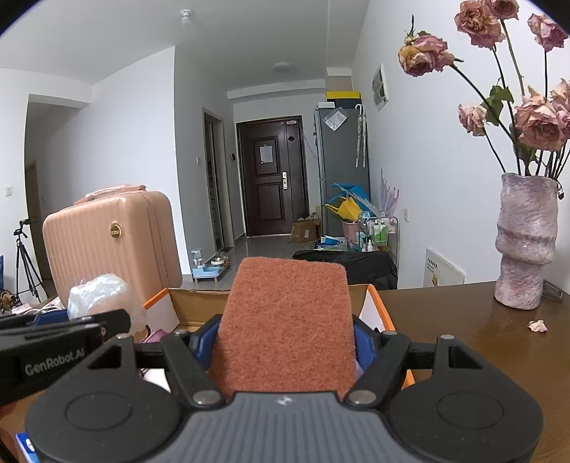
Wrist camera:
- depth reading for the reddish-brown sponge seen at <286, 320>: 0.12 m
- the brown wooden worktop seen at <463, 327> ↔ the reddish-brown sponge seen at <286, 320> distance: 0.36 m
- depth difference (the spot at <264, 71> farther than the brown wooden worktop seen at <463, 327>): 2.86 m
- the spot at <348, 130> to the spot at <230, 49> straight line: 1.76 m
- depth of the spot at <229, 266>: 3.28 m
